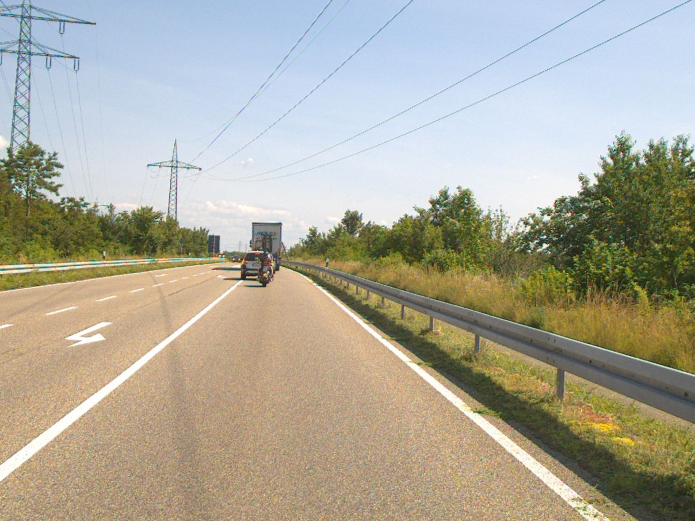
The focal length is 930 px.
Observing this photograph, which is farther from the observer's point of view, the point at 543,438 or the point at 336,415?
the point at 336,415

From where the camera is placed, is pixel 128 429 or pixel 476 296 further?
pixel 476 296

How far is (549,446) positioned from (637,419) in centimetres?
184

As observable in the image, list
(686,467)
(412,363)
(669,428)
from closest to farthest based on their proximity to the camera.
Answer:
(686,467) < (669,428) < (412,363)

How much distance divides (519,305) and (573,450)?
17.1 meters

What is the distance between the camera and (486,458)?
7.15 metres

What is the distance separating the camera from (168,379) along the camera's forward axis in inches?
437

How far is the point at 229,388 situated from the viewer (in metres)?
10.5

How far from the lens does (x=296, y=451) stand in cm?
710

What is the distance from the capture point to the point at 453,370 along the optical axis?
12.3 metres

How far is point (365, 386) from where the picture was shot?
35.3ft

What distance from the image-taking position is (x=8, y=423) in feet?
26.3

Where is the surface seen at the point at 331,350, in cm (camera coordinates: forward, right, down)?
(1470, -27, 135)

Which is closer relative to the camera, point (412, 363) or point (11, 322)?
point (412, 363)

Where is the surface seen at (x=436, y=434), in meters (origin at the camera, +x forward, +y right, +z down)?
(8.02, 0.76, 1.43)

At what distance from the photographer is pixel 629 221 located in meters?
41.8

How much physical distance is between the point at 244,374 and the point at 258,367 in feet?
2.39

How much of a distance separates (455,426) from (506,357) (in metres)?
5.98

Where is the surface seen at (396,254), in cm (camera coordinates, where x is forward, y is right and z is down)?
(5723, 299, -34)

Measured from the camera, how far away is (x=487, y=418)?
8.70 m

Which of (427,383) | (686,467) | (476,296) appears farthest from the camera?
(476,296)

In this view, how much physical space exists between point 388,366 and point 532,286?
14.3 m

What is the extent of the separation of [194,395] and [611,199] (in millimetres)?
35832
